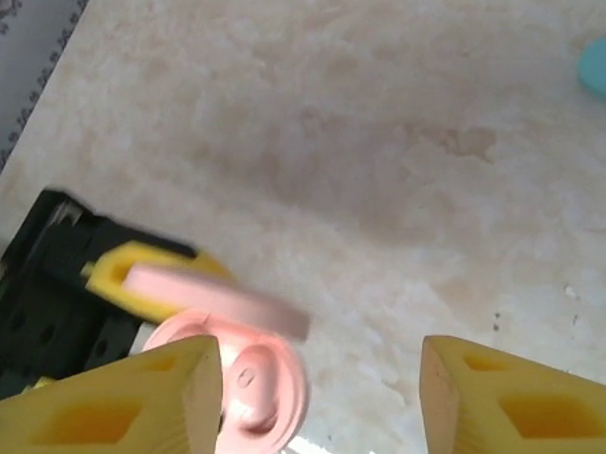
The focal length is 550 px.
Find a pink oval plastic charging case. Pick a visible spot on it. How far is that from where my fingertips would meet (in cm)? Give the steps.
Where the fingertips would meet: pixel (321, 361), depth ≈ 9.3 cm
Pink oval plastic charging case: pixel (263, 372), depth ≈ 16.5 cm
Forward = object depth - fingertip depth = 16.5 - 9.3 = 7.2 cm
Right of the fingertips ≈ -1.7 cm
Down from the fingertips ≈ 3.0 cm
Distance = sqrt(forward^2 + right^2 + down^2) = sqrt(7.2^2 + (-1.7)^2 + 3.0^2) = 8.0 cm
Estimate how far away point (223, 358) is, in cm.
17.3
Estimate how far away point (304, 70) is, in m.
0.516
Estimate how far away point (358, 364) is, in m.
0.412
